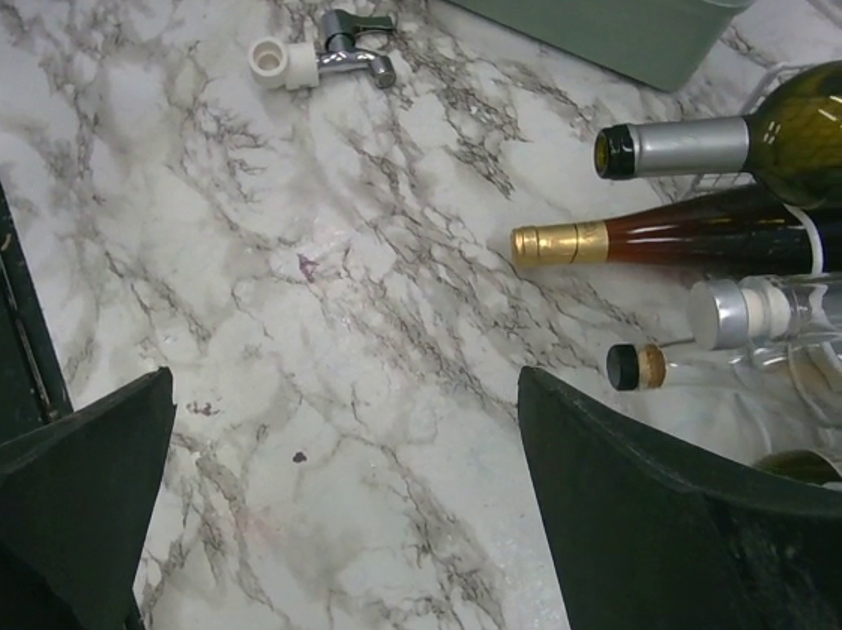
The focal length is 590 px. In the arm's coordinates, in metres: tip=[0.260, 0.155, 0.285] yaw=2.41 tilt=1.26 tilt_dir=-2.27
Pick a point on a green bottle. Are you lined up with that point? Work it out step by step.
Green bottle: pixel (787, 143)
Going straight down, the gripper lands at: (399, 487)
Gap right in the picture ≈ 0.204 m
Gap up in the picture ≈ 0.143 m
Picture right, in the arm's axes = (cos(yaw), sin(yaw)) = (cos(2.41), sin(2.41)) = (-0.744, 0.668)
Picture up, in the arm's axes = (-sin(yaw), cos(yaw)) = (-0.668, -0.744)
Move = gap right × picture right + gap up × picture up = 0.204 × (-0.744, 0.668) + 0.143 × (-0.668, -0.744) = (-0.247, 0.030) m
New position = tip + move = (0.260, 0.155) + (-0.247, 0.030) = (0.013, 0.185) m
Length of the move = √((-0.247)² + 0.030²) = 0.249 m
Lined up (within 0.02 m)? 0.249 ≥ 0.02, so no
